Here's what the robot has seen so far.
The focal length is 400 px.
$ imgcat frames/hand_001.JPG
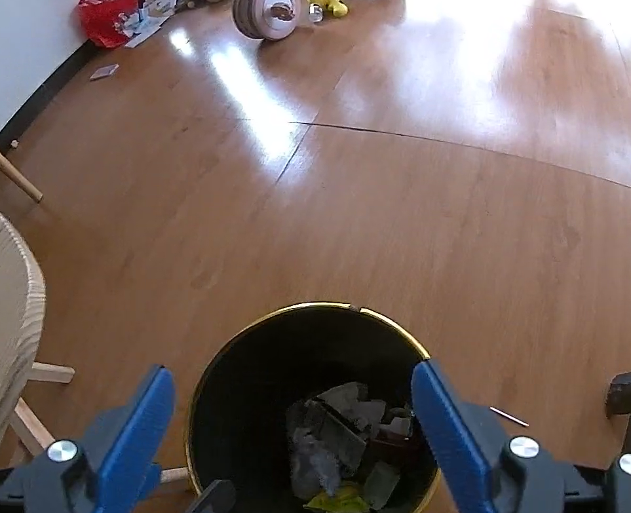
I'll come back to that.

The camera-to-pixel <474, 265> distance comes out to 63 cm.
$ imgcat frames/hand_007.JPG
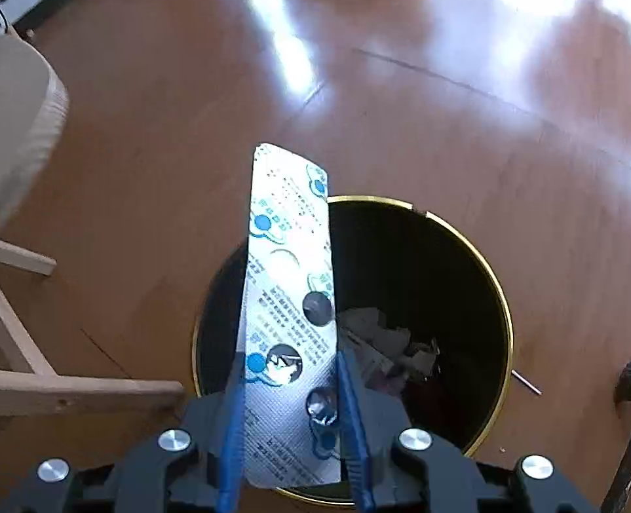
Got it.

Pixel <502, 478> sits 7 cm from the camera.
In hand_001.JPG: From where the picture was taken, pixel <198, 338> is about 69 cm away.
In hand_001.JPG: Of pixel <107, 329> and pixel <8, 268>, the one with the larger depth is pixel <107, 329>.
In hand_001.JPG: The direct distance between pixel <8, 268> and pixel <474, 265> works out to 64 cm.
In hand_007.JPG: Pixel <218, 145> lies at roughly 73 cm from the camera.
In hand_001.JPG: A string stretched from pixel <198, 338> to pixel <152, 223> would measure 34 cm.
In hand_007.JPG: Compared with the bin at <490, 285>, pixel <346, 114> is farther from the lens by 44 cm.
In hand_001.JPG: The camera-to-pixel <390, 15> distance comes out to 115 cm.
